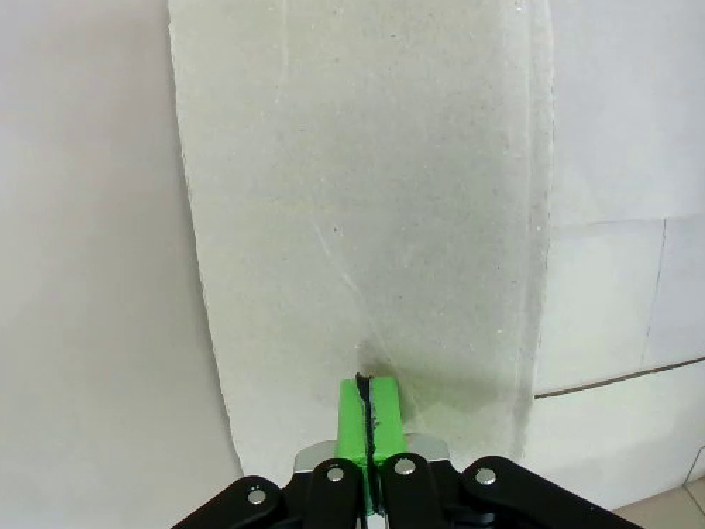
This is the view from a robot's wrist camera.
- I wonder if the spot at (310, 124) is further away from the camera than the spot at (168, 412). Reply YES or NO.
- NO
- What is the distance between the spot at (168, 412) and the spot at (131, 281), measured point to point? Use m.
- 0.070 m
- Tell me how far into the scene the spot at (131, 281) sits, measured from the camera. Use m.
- 0.206 m
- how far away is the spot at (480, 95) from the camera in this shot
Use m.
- 0.122 m
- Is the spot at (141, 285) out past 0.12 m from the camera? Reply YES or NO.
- YES
